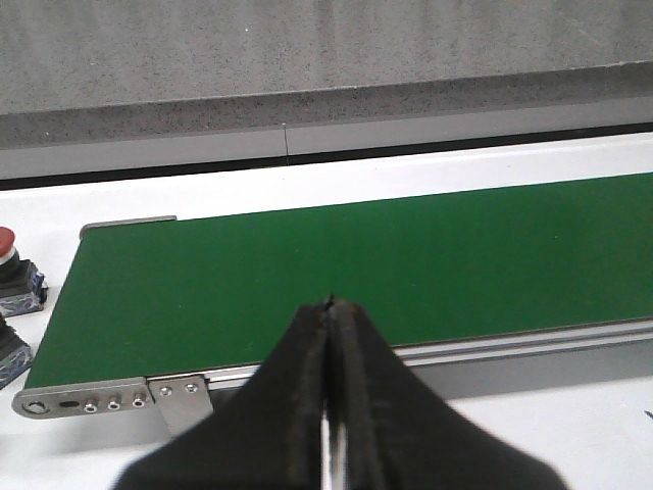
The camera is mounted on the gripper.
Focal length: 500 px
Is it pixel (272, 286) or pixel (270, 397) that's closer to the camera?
Pixel (270, 397)

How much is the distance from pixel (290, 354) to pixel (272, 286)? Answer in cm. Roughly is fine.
27 cm

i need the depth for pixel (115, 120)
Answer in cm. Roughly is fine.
53 cm

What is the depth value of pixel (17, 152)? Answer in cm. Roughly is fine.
55 cm

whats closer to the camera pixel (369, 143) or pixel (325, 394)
Pixel (325, 394)

